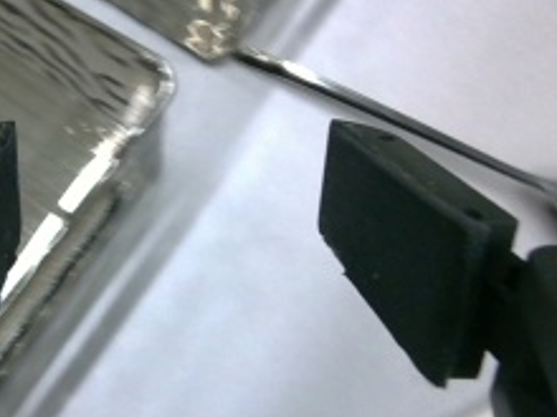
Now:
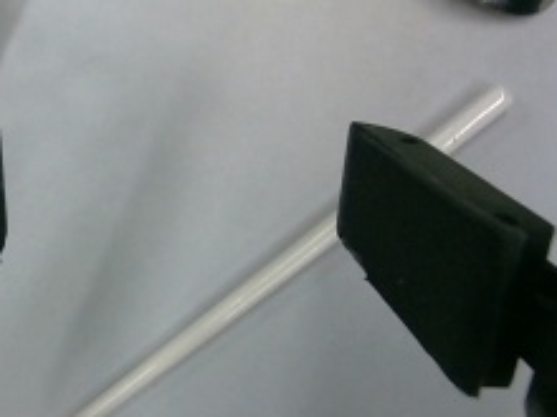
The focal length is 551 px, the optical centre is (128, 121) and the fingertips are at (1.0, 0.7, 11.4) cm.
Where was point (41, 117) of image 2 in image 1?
[222, 276]
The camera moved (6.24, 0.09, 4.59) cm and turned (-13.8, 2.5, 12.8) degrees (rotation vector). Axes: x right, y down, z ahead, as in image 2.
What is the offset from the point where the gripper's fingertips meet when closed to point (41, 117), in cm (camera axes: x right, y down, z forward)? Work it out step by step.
Same point in image 1: (222, 276)
Lens distortion: small
Corrected for the turn = (222, 276) rotated by (13.8, -2.5, -12.8) degrees = (211, 119)
Parallax in x = 211 − 41 = 170 px
Pixels from centre = 211 − 128 = 83 px
Depth = (focal length × move right − pixels from centre × move ahead) ÷ parallax = (551 × 6.24 − 83 × 4.59) ÷ 170 = (3438.24 − 380.97) ÷ 170 = 3057.27 ÷ 170 = 18.0 cm
Right of the camera = (x − centre x) × depth ÷ focal length = (41 − 128) × 18.0 ÷ 551 = -2.8 cm
Down from the camera = (y − centre y) × depth ÷ focal length = (117 − 121) × 18.0 ÷ 551 = -0.1 cm
From the fingertips = (right, down, depth) − fingertips = (-2.8, -0.1, 18.0) − (1.0, 0.7, 11.4) = (-3.8, -0.8, 6.6) cm
Between the fingers? no
